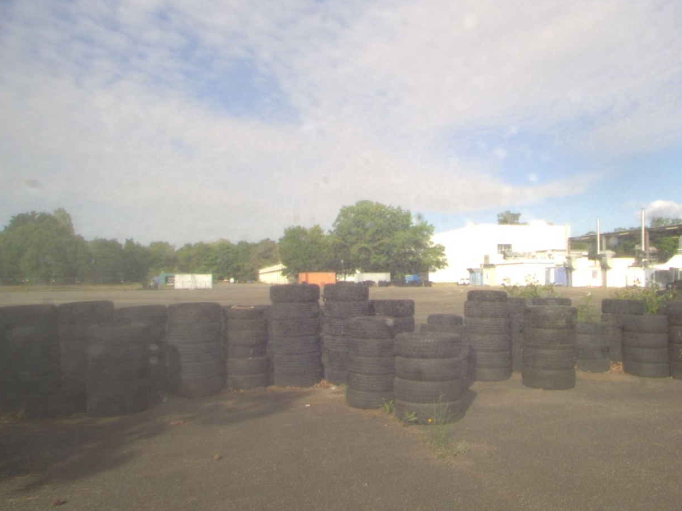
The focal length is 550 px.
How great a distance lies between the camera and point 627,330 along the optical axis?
8283mm

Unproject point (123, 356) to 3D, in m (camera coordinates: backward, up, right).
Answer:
(-6.01, -1.04, -2.31)

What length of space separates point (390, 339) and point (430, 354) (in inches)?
35.0

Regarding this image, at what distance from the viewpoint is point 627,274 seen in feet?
227

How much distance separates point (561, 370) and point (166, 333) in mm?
5017

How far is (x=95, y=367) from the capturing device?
5951 millimetres

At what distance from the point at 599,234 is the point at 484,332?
72380 mm

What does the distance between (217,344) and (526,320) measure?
435 centimetres

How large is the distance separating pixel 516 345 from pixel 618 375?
5.27 ft

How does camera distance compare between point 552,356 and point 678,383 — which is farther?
point 678,383

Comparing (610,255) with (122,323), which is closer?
(122,323)

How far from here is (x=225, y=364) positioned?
23.6 ft

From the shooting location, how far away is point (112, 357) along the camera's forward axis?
19.7 ft

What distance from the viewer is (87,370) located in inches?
262

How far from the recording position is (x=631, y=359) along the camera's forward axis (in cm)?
807

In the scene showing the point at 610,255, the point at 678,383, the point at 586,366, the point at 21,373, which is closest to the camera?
the point at 21,373

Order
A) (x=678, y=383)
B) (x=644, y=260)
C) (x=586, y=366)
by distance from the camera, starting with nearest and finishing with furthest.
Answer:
(x=678, y=383) < (x=586, y=366) < (x=644, y=260)

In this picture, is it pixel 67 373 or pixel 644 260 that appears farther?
pixel 644 260

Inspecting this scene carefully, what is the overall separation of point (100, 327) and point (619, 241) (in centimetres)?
8045

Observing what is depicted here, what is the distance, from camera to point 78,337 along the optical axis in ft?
21.7

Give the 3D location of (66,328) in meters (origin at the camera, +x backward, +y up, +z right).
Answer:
(-6.67, -0.83, -3.22)

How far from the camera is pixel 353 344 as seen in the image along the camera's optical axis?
19.7 feet

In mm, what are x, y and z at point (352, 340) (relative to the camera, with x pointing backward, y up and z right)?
(-7230, -1066, 160)
